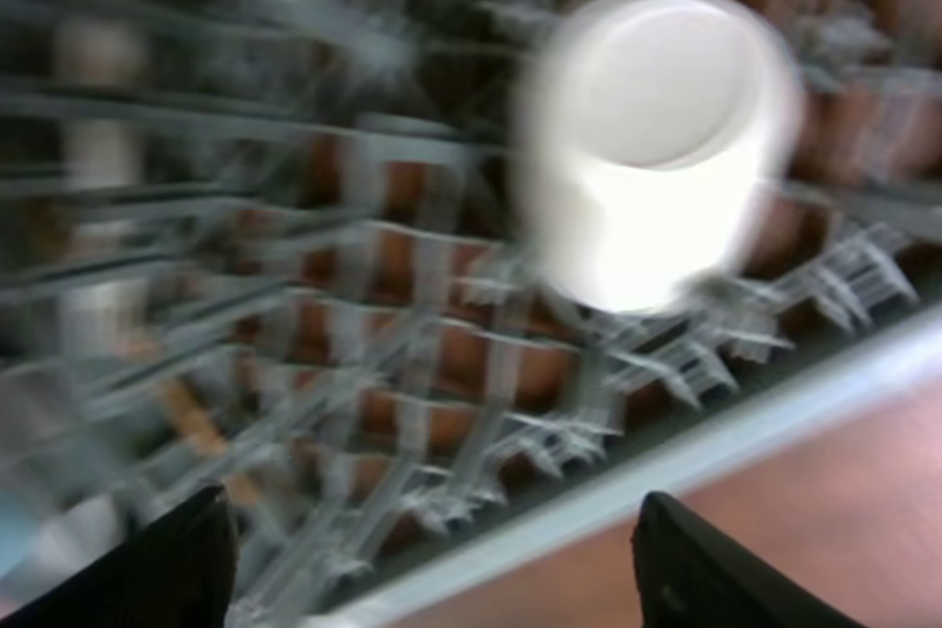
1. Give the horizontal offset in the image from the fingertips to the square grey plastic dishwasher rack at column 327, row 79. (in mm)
For the square grey plastic dishwasher rack: 44 mm left.
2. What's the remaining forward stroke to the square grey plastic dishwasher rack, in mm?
That'd be 202 mm.
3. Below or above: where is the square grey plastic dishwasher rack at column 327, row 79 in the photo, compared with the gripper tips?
The square grey plastic dishwasher rack at column 327, row 79 appears above the gripper tips in the photo.
